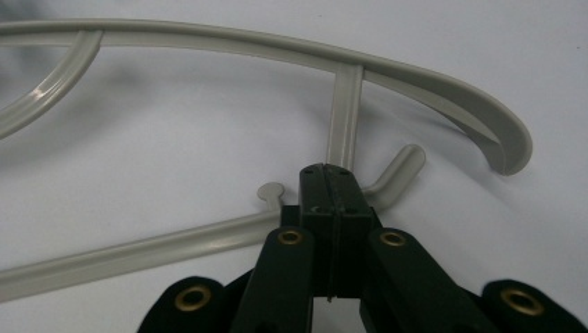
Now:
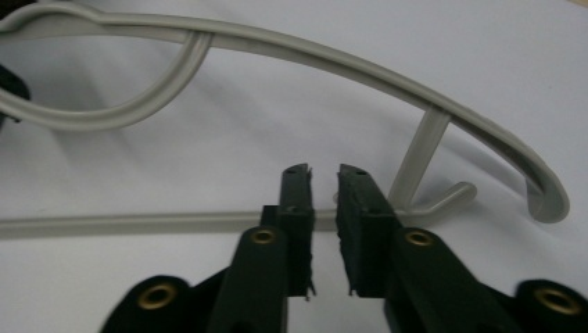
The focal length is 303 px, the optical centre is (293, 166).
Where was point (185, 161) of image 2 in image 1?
[110, 140]
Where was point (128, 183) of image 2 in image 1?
[30, 170]
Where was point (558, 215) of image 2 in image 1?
moved
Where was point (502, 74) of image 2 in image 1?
[518, 33]
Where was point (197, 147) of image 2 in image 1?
[128, 122]
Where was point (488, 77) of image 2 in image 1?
[502, 36]
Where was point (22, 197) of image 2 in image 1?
out of view
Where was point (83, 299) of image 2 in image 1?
out of view
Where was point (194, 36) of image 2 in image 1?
moved
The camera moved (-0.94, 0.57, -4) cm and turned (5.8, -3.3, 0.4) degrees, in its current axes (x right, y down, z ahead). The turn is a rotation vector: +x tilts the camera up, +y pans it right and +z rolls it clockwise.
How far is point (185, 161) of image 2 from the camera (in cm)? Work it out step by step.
Same point in image 1: (110, 140)
Lens distortion: small
With the camera's turn undone = (110, 140) rotated by (-5.8, 3.3, -0.4) degrees = (134, 172)
Parallax in x = 134 - 185 = -51 px
Pixels from centre = 134 - 293 = -159 px
Depth = (focal length × move right - pixels from centre × move ahead) / parallax = (303 × (-0.94) - (-159) × (-4)) / (-51) = (-284.82 - 636) / (-51) = -920.82 / (-51) = 18.1 cm
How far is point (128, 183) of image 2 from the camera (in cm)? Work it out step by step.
Same point in image 1: (30, 170)
Lens distortion: small
With the camera's turn undone = (30, 170) rotated by (-5.8, 3.3, -0.4) degrees = (58, 202)
Parallax in x = 58 - 128 = -70 px
Pixels from centre = 58 - 293 = -235 px
Depth = (focal length × move right - pixels from centre × move ahead) / parallax = (303 × (-0.94) - (-235) × (-4)) / (-70) = (-284.82 - 940) / (-70) = -1224.82 / (-70) = 17.5 cm
